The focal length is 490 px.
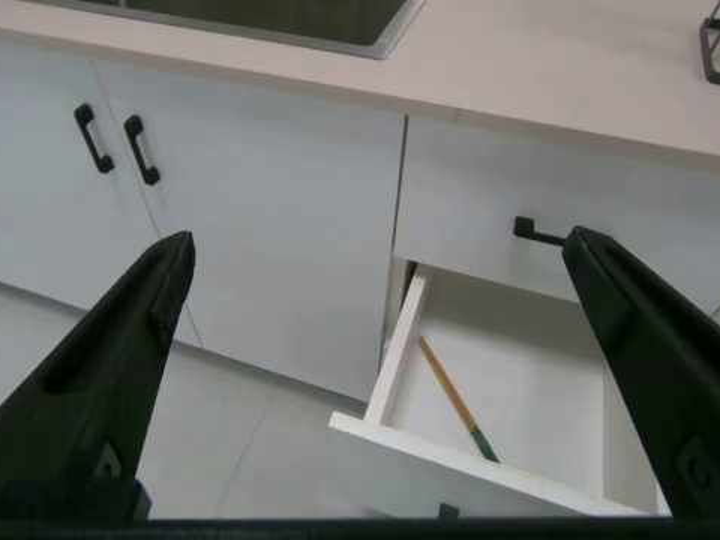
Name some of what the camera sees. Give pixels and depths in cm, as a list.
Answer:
- white cabinet fronts (258,195): 65.3 cm

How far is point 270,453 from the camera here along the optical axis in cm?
97.8

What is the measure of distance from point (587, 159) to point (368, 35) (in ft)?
0.94

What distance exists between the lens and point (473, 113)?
1.535ft

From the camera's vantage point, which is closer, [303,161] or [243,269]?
[303,161]

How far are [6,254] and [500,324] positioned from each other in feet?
3.26

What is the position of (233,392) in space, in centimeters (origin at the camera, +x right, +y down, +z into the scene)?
(-27.6, 26.4, 105.1)

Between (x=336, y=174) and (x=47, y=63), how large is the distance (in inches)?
15.37

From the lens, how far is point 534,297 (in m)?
0.84

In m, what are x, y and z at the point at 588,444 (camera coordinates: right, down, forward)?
(0.318, 0.244, 0.688)

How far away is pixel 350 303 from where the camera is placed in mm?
759

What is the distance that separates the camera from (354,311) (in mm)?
767

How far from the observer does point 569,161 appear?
1.611 ft

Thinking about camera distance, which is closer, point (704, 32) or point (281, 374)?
point (704, 32)

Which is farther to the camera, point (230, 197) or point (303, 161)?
point (230, 197)

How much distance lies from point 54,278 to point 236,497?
0.58 meters

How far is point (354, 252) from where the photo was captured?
0.68 m

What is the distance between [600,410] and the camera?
28.45 inches
